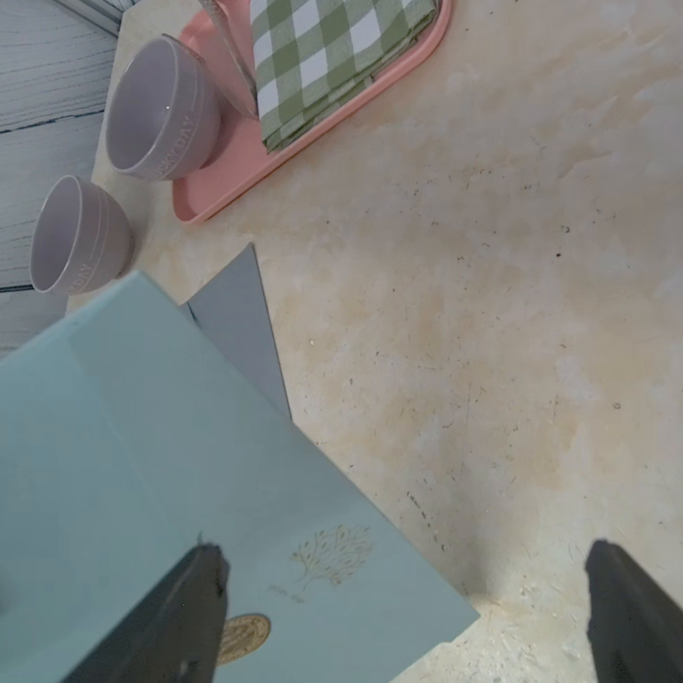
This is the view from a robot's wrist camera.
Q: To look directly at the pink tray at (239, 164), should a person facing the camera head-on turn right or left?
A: Right
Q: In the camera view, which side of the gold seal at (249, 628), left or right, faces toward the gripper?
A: Right
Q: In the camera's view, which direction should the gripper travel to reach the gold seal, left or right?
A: Left
